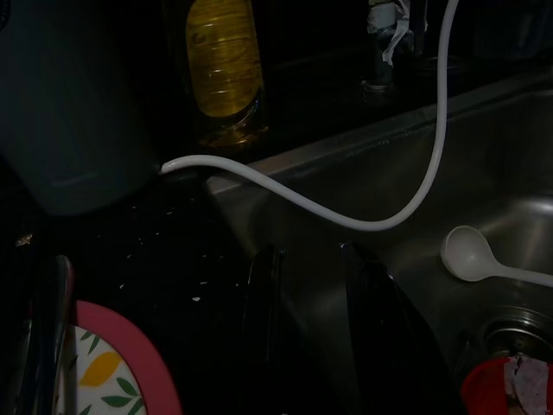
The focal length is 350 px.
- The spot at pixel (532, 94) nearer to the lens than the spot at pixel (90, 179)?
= no
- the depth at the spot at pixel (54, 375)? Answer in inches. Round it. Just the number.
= 6
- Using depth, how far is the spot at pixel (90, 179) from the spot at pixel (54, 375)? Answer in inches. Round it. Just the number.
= 6
